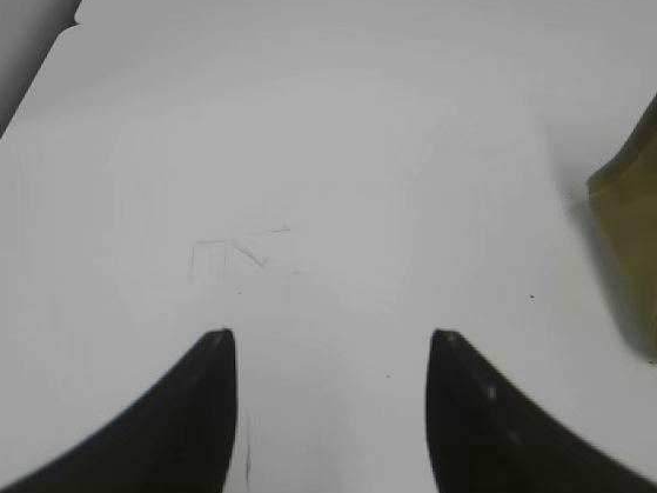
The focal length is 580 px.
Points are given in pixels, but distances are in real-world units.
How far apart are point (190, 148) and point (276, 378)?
0.251 meters

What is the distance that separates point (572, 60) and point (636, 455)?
1.356 feet

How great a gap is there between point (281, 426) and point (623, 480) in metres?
0.324

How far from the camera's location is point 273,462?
36.3 centimetres

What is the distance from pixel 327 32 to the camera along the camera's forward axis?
2.165 ft

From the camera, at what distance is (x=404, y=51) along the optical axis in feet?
2.075

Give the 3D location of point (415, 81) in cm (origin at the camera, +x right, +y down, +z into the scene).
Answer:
(9.1, -17.2, 59.7)

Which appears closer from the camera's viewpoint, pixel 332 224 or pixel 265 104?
pixel 332 224

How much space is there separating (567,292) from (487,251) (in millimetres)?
64

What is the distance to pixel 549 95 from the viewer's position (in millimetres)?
576

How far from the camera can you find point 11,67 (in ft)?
2.004

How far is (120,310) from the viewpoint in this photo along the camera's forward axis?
432mm

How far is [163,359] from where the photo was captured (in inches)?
16.02

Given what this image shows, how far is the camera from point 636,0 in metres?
0.681

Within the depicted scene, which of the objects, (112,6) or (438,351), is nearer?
(438,351)

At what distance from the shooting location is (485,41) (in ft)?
2.096

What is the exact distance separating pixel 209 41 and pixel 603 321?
498 mm

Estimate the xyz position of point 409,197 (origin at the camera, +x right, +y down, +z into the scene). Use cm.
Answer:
(7.0, -4.3, 49.8)

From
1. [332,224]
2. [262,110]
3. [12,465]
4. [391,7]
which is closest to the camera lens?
[12,465]

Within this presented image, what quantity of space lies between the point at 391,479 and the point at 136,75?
0.480 m

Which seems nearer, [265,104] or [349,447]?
[349,447]

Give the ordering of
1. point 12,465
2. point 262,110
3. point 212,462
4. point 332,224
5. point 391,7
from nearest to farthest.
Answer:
point 212,462
point 12,465
point 332,224
point 262,110
point 391,7

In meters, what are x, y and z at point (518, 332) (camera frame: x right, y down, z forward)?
(0.134, 0.060, 0.414)
